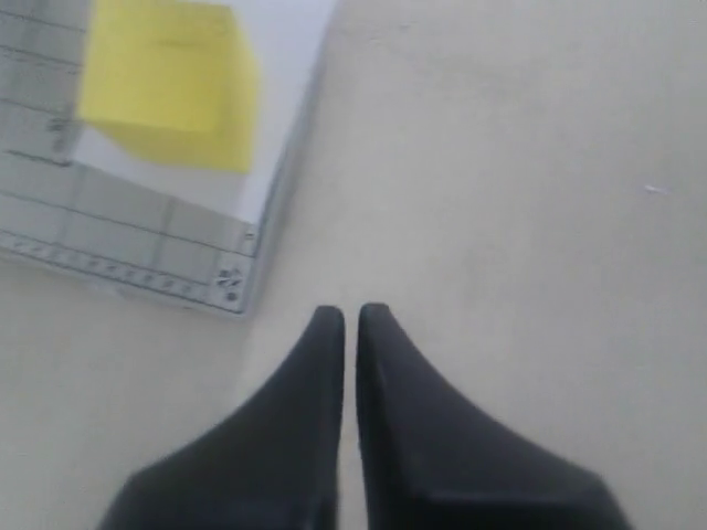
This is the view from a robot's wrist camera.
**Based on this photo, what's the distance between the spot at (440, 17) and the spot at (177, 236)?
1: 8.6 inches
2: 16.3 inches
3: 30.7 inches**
1

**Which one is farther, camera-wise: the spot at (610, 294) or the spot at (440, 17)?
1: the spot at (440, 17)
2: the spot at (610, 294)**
1

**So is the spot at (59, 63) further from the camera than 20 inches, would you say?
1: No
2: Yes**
1

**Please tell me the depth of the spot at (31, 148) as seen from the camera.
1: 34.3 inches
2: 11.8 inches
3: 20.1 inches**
2

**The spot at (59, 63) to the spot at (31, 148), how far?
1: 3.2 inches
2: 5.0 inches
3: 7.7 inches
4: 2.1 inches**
4

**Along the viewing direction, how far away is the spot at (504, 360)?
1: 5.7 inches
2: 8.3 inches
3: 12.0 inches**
3

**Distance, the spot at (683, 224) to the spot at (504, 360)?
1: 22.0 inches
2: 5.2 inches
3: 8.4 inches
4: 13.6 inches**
2

